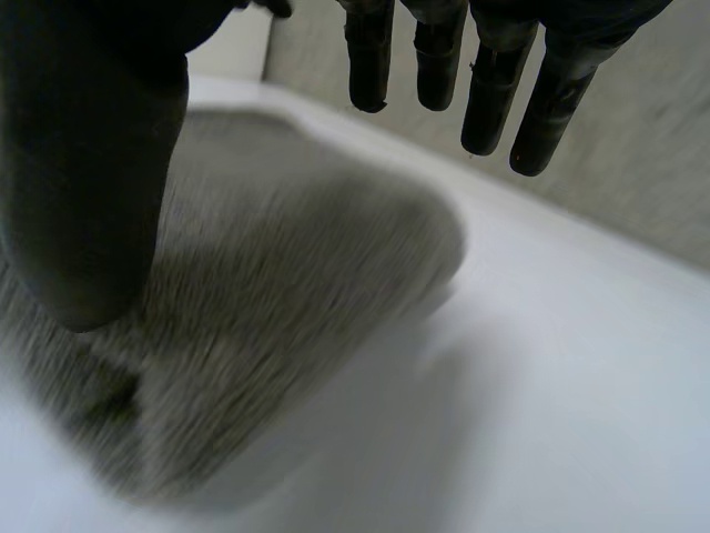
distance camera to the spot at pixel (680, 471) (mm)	220
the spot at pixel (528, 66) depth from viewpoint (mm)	577
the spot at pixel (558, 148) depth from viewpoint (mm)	573
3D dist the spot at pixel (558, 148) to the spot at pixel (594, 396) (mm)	413
